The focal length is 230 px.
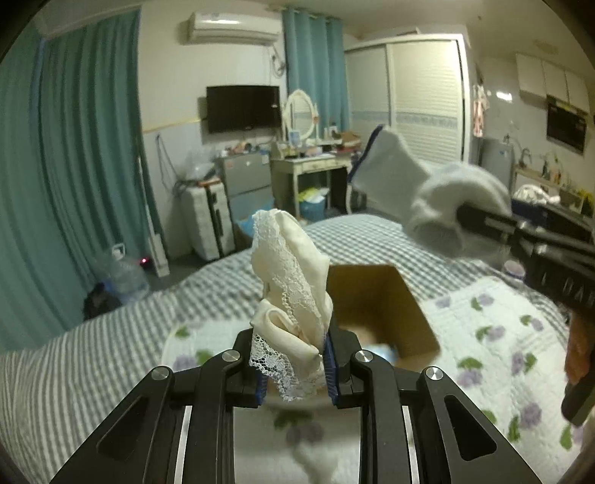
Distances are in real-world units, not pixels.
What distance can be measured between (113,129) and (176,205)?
897mm

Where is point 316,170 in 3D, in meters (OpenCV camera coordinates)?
(0.168, -0.641, 2.039)

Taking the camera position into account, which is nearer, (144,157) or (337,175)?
(144,157)

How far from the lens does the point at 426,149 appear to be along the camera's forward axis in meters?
1.920

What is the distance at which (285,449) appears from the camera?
0.684 ft

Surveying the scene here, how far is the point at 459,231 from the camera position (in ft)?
0.365

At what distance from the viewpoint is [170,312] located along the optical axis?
0.395m

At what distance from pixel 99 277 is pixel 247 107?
1957mm

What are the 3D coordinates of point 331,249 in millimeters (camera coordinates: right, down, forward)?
(87, 20, 594)

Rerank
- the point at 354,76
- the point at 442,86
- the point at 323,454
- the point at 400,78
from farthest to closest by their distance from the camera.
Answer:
the point at 354,76
the point at 400,78
the point at 442,86
the point at 323,454

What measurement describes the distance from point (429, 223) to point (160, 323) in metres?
0.445

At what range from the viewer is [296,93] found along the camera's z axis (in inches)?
79.70

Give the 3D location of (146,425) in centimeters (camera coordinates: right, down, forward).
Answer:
(-4.1, 5.0, 3.9)

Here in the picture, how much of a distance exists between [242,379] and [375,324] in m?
0.357

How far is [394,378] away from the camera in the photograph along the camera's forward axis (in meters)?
0.064

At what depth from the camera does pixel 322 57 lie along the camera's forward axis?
2018mm

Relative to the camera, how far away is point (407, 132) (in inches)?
79.27

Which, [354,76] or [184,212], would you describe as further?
[354,76]

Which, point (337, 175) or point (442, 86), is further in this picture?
point (337, 175)

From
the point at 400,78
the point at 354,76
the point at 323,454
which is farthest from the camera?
the point at 354,76

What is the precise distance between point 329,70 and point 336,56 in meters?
0.234

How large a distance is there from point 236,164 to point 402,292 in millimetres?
1579

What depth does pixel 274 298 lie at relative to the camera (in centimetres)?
9.4
